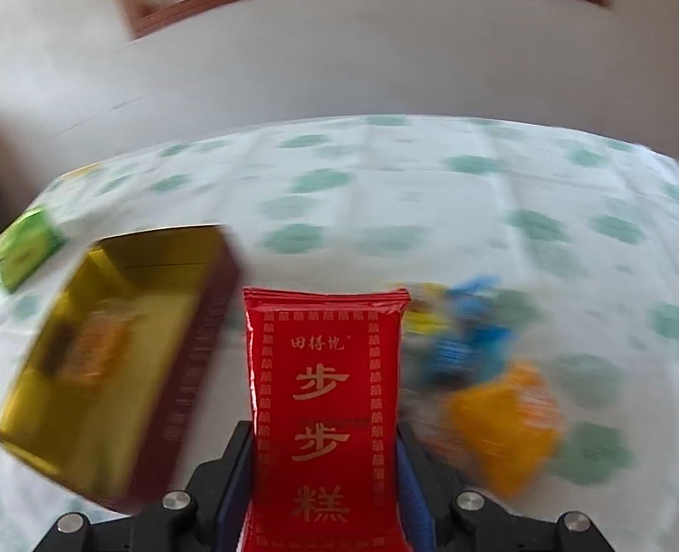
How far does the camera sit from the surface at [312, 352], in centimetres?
11.7 centimetres
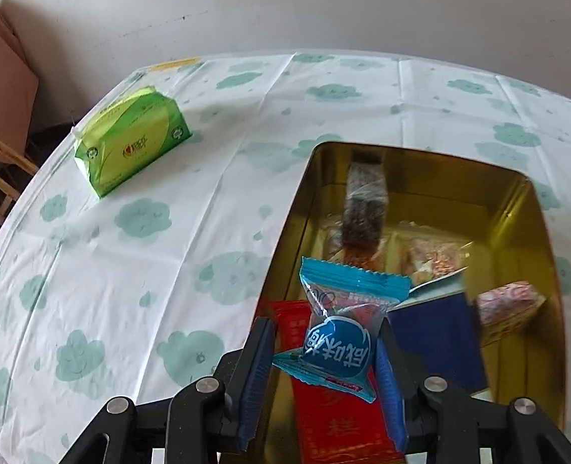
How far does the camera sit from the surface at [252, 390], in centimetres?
7.8 centimetres
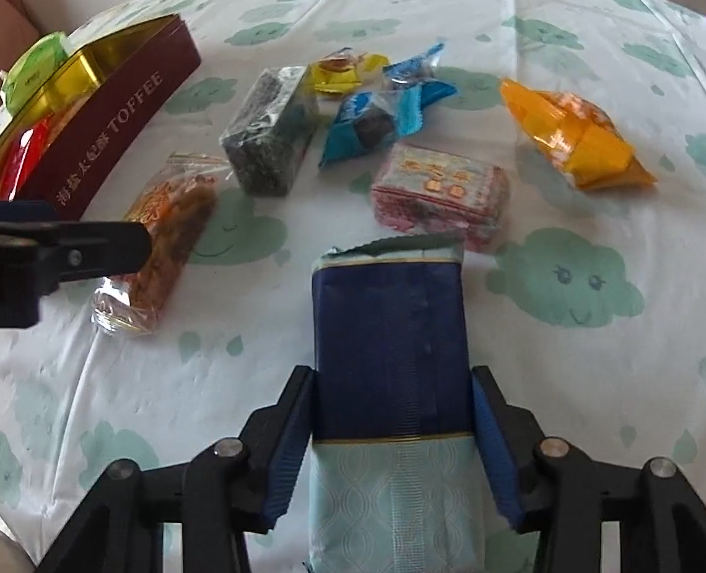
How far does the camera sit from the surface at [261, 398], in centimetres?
13.4 centimetres
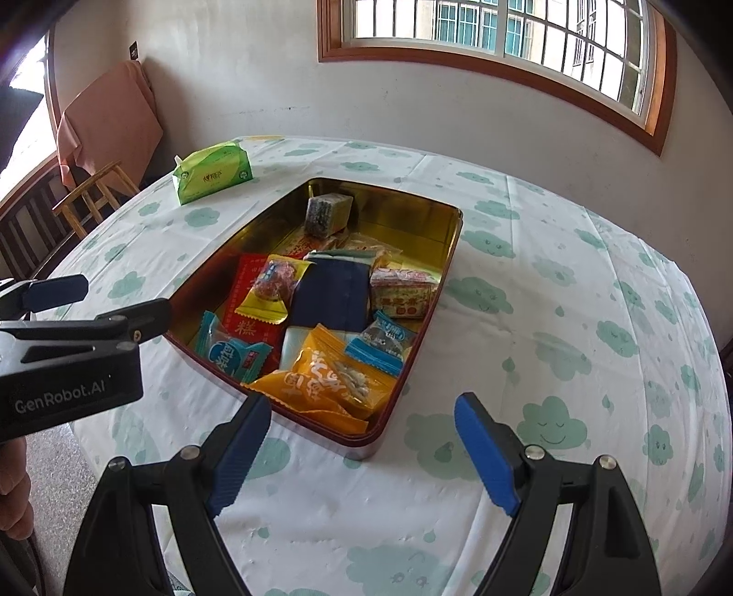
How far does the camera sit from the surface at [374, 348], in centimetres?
17.5 centimetres
